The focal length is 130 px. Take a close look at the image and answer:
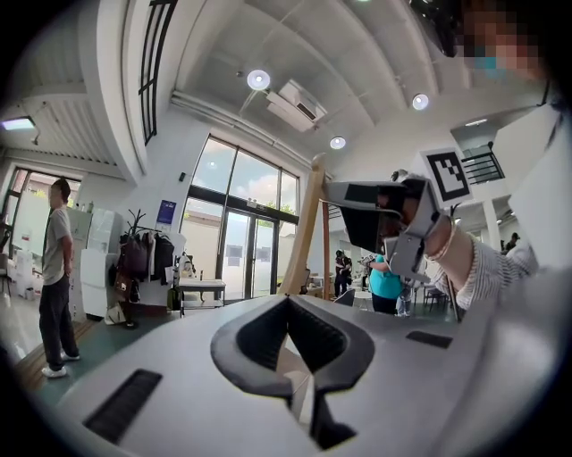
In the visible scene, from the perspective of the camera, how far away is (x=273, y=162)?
14.795 feet

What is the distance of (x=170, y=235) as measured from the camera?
2.067 meters

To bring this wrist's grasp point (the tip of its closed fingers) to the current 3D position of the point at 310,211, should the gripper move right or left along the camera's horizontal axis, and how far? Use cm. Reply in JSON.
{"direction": "right", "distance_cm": 2.4}

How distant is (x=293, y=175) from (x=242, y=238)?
327.3cm

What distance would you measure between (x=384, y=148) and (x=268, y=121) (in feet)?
14.003

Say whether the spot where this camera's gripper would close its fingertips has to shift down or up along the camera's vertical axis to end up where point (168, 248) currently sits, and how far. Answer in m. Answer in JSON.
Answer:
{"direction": "down", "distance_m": 0.323}

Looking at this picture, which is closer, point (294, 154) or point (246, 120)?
point (246, 120)

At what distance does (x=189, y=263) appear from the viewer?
2.142 meters

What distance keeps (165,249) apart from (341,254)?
4.412 metres

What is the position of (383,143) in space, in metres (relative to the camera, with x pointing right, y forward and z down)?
(3.630, 3.804, -3.087)

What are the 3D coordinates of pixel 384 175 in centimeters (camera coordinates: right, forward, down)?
(344.7, 385.8, -179.7)

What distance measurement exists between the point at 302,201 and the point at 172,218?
4.002m

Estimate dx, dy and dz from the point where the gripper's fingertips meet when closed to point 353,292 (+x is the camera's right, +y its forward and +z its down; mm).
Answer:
(947, 1539, 847)

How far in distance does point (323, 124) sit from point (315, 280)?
5.435 metres

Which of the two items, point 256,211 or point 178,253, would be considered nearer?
point 178,253

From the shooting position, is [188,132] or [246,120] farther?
[246,120]

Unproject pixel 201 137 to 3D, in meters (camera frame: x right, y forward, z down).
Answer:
(-2.167, 2.823, -2.377)

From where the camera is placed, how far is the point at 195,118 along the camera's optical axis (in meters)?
2.699

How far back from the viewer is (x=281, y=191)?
4622 millimetres

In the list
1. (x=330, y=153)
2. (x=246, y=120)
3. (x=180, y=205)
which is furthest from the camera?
(x=330, y=153)

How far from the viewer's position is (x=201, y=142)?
282.1cm

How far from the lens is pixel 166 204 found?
2.191m

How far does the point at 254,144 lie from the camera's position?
379.5cm

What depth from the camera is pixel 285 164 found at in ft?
15.250

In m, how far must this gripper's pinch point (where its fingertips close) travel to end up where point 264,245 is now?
3.800

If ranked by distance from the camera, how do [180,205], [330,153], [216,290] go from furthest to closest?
1. [330,153]
2. [180,205]
3. [216,290]

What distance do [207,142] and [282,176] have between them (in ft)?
8.990
